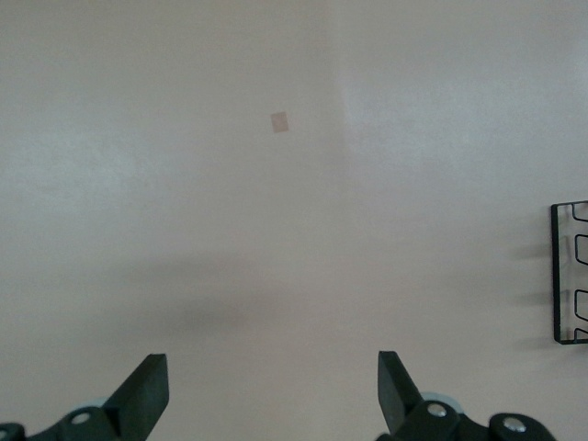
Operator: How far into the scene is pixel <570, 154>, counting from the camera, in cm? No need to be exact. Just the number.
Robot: 55
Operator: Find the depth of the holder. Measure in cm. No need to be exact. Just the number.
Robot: 56
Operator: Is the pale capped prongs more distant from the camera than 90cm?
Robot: not visible
